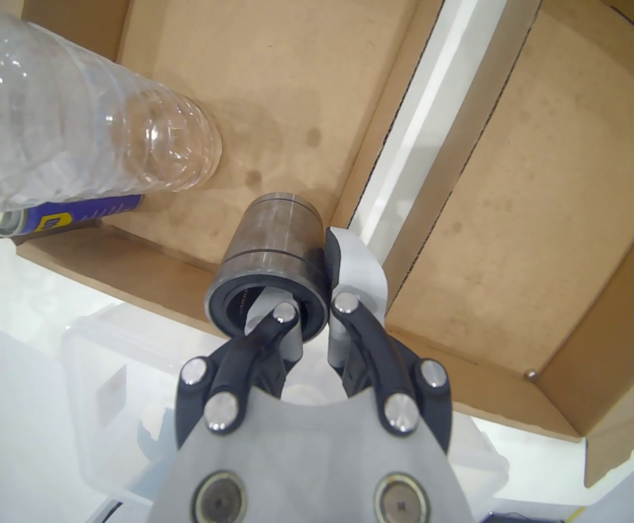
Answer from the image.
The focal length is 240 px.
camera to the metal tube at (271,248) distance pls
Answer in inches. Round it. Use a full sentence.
The metal tube at (271,248) appears at a camera distance of 4 in.
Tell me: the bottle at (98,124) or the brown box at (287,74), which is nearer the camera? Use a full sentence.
Measured from the camera, the closer of the bottle at (98,124) and the brown box at (287,74) is the bottle.
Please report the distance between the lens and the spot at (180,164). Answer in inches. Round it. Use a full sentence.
The spot at (180,164) has a depth from the camera of 6 in.
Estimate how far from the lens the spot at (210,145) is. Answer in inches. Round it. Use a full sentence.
The z-distance from the camera to the spot at (210,145) is 7 in.
